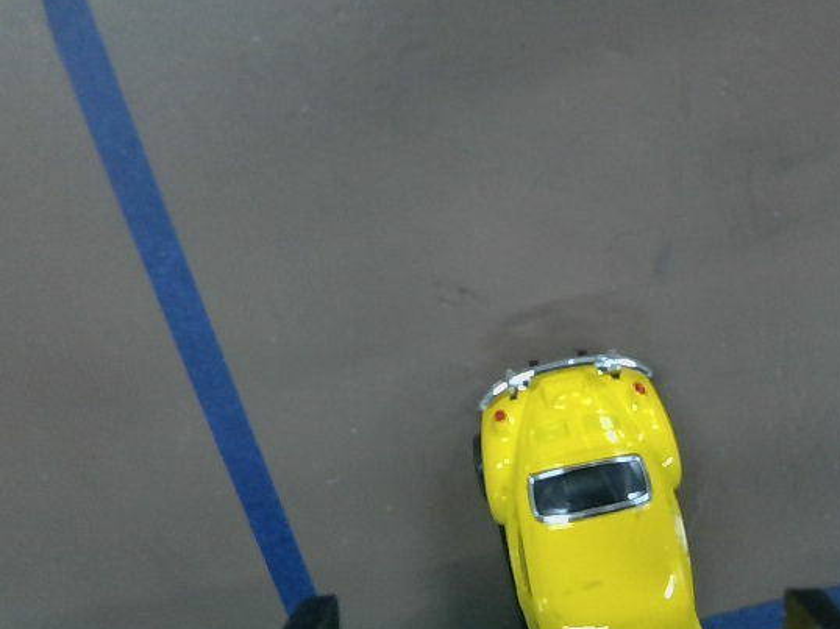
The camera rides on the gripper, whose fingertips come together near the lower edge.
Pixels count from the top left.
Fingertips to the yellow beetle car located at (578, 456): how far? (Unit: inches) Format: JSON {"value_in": 1.4}
